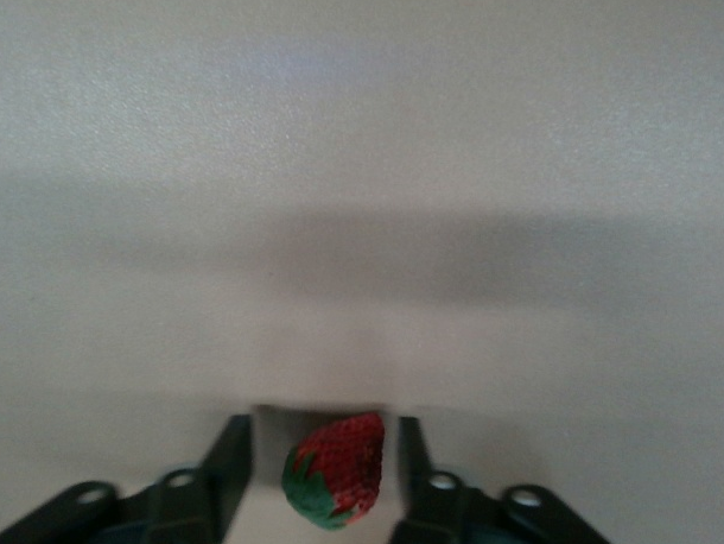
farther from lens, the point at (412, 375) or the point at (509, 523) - the point at (412, 375)
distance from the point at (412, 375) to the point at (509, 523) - 6.3cm
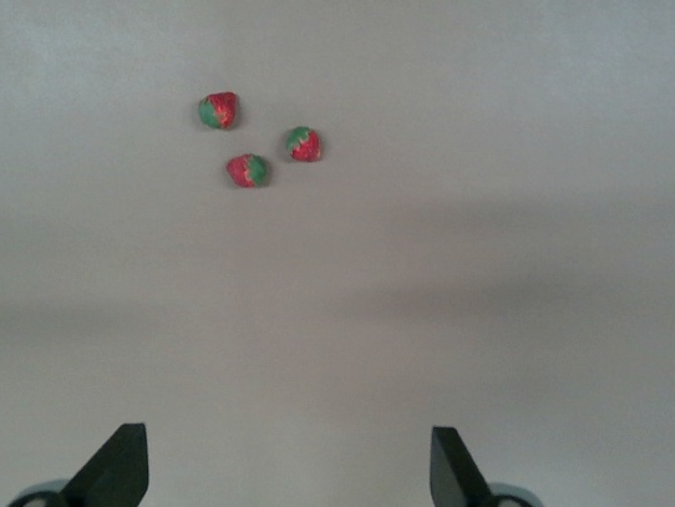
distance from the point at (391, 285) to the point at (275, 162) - 17.8cm
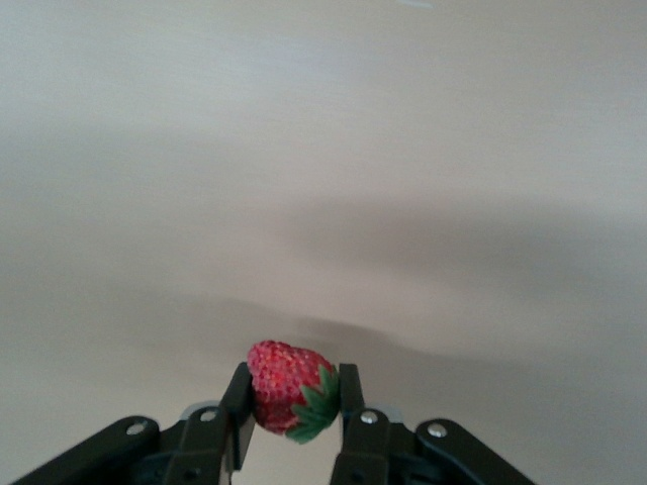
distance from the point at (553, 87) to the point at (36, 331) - 27.9cm
